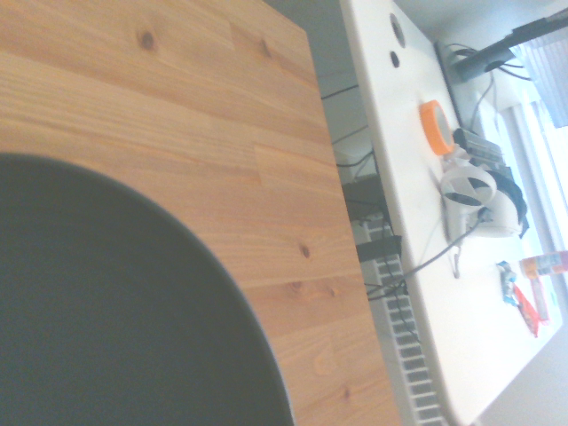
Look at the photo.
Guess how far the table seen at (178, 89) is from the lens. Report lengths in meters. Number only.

0.455

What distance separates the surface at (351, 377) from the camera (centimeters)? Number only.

57.8

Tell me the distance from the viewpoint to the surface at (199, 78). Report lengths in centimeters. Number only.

48.4

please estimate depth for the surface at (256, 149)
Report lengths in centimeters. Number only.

53.6

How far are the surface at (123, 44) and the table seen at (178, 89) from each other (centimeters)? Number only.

6.0

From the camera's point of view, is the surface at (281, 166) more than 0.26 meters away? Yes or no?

yes

